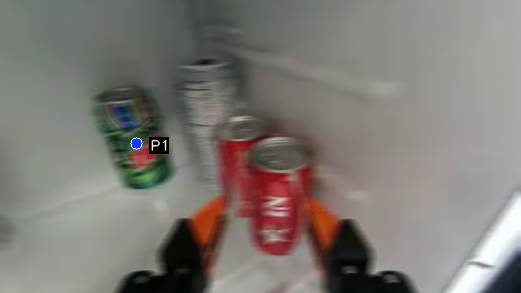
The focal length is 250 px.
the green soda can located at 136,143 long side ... 12.7cm.
